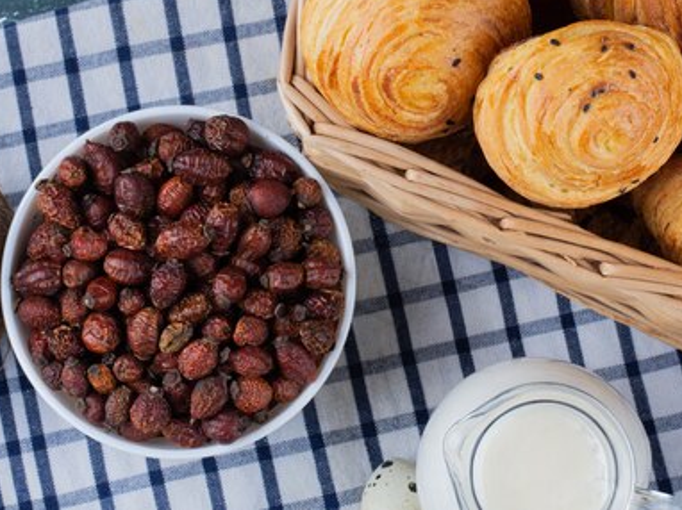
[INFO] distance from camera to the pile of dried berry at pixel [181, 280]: 797 mm.
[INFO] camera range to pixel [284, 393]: 807 mm.
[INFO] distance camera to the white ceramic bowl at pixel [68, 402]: 819 mm.
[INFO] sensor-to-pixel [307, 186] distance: 811 mm.
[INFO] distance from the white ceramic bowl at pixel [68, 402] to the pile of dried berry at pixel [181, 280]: 75 mm.
